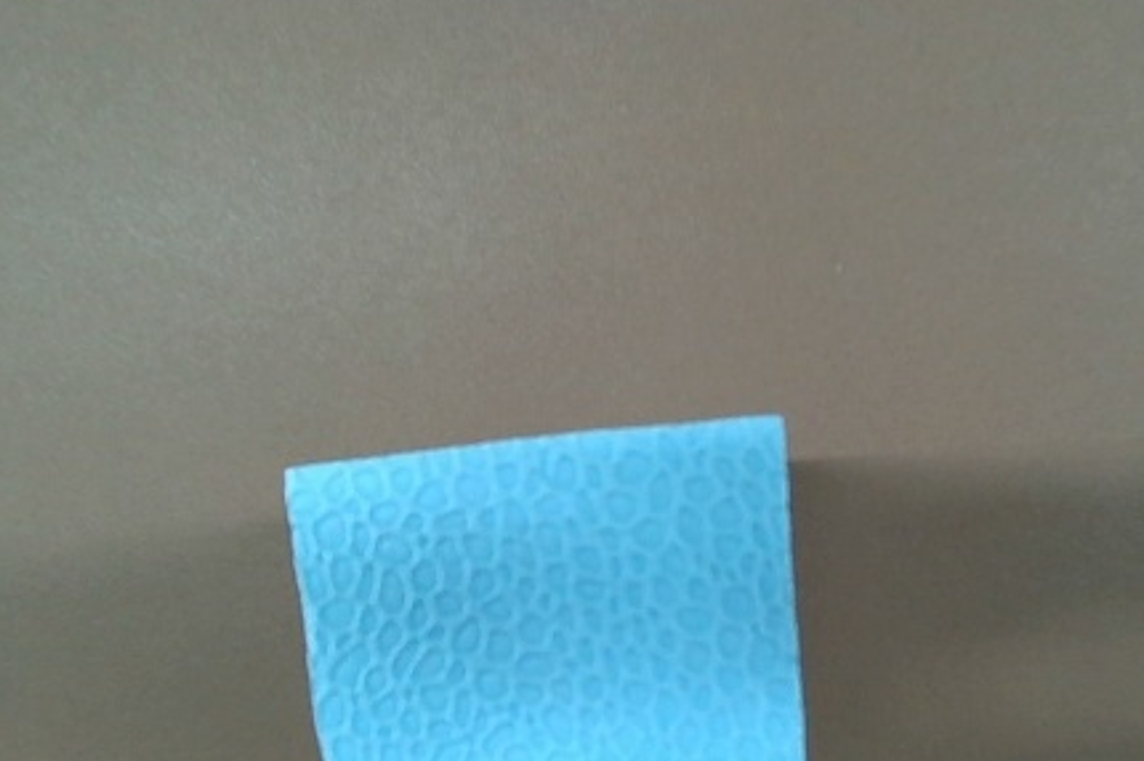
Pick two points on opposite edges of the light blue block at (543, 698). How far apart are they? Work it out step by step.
Actual size ≈ 5.6 cm
Opposite edges: (318, 719), (795, 675)
Apparent size = √((795 - 318)² + (719 - 675)²) = 479 px
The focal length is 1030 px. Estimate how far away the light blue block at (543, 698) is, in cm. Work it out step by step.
Depth = focal length × actual size / apparent size = 1030 × 5.6 / 479 = 12.0 cm
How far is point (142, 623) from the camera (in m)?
0.219
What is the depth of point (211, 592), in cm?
21.8
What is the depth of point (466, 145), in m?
0.206
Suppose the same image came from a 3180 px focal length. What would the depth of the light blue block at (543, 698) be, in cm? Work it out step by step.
Depth = focal length × actual size / apparent size = 3180 × 5.6 / 479 = 37.2 cm
